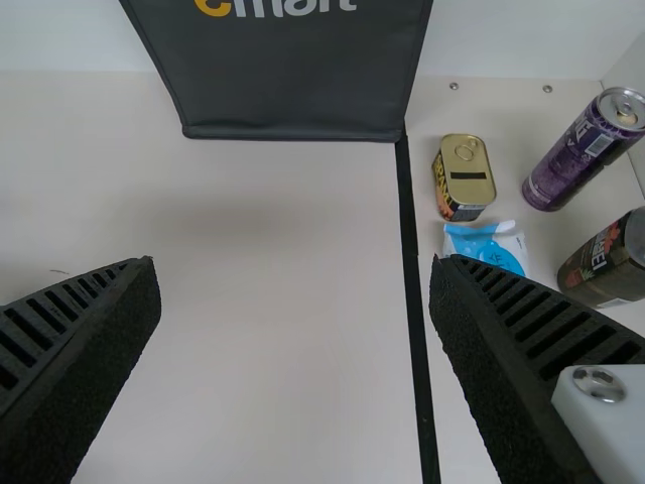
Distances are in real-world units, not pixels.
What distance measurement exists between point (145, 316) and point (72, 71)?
25.60 inches

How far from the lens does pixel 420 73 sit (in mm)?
596

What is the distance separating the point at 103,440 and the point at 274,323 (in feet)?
0.66

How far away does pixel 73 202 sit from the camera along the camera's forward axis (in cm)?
49.7

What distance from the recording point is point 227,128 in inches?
20.76

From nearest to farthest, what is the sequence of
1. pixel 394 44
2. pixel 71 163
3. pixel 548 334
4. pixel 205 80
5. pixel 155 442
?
pixel 548 334 → pixel 155 442 → pixel 394 44 → pixel 205 80 → pixel 71 163

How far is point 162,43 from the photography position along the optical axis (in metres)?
0.41

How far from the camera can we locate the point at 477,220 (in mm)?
494

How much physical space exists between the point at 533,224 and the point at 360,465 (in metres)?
0.35

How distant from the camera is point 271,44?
41.3 cm

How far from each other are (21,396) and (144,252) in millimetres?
437

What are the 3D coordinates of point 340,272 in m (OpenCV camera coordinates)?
(0.020, 0.036, 0.463)

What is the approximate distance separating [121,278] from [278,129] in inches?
18.06

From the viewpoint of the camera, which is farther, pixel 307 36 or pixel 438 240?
pixel 438 240

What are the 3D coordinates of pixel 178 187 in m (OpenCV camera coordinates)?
(-0.186, -0.070, 0.507)

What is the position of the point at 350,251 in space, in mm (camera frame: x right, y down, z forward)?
(32, 12, 474)

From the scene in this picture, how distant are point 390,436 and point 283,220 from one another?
26.7cm

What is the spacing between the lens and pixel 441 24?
52.5cm

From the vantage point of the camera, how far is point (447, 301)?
101 mm

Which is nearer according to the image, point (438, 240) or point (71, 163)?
point (438, 240)

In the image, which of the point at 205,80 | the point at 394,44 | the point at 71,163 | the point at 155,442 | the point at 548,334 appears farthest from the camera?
the point at 71,163

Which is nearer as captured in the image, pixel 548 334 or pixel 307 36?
pixel 548 334

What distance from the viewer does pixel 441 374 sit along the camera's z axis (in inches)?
16.39
